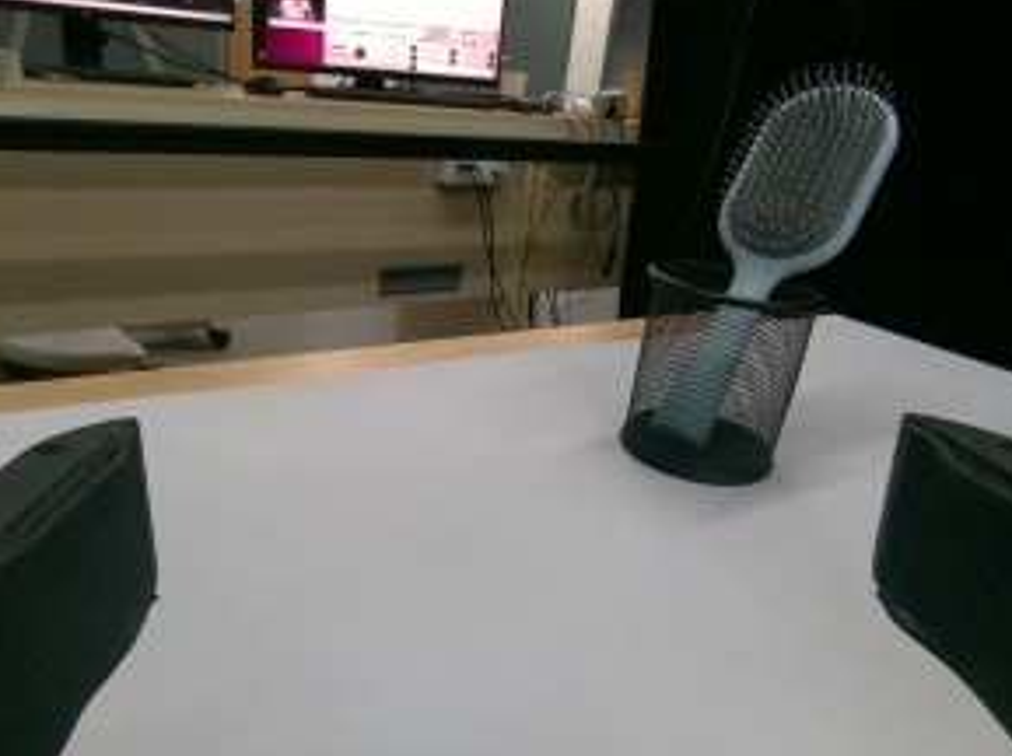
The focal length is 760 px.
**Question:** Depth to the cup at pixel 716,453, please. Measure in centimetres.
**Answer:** The depth of the cup at pixel 716,453 is 38.7 cm.

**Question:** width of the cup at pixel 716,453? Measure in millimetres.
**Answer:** Measured across, the cup at pixel 716,453 comes to 77 mm.

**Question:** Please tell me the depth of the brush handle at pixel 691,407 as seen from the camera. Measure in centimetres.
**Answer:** The distance between the lens and the brush handle at pixel 691,407 is 38.5 cm.

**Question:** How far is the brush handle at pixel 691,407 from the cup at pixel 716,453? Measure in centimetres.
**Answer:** distance from the brush handle at pixel 691,407 to the cup at pixel 716,453 is roughly 2.7 cm

